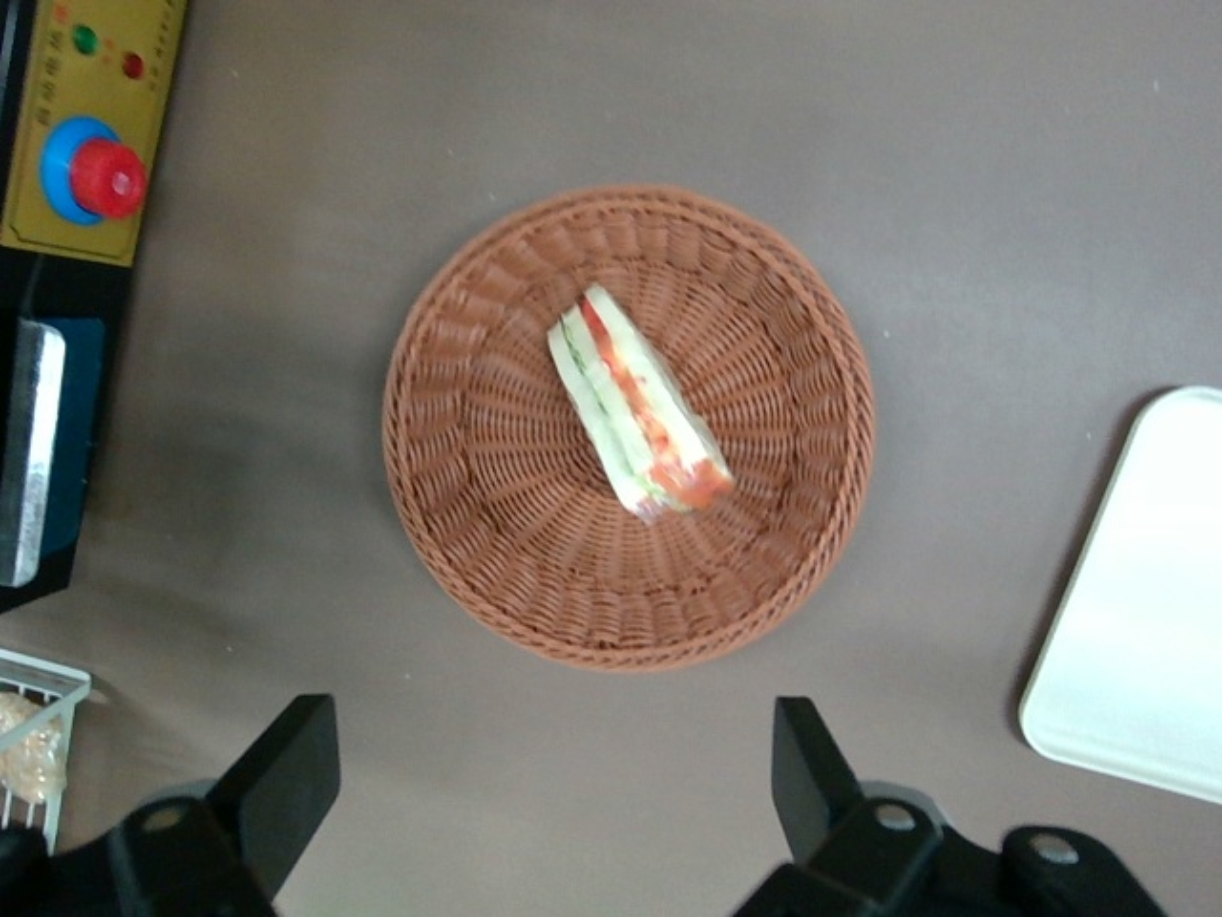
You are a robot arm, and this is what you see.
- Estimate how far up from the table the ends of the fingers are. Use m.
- I'd estimate 0.345 metres.
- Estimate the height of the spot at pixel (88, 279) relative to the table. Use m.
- Its height is 0.049 metres.
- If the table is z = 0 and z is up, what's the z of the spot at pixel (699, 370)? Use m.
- Its height is 0.019 metres.
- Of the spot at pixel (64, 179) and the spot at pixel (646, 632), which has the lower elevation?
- It's the spot at pixel (646, 632).
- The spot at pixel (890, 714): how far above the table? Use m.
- It's 0.000 metres up.
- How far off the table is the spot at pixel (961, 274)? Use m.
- Its height is 0.000 metres.
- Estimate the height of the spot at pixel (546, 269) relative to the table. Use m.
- Its height is 0.021 metres.
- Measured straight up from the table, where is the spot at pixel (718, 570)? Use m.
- Its height is 0.018 metres.
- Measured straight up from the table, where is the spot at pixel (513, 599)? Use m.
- It's 0.040 metres up.
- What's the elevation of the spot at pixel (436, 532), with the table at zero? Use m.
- Its height is 0.046 metres.
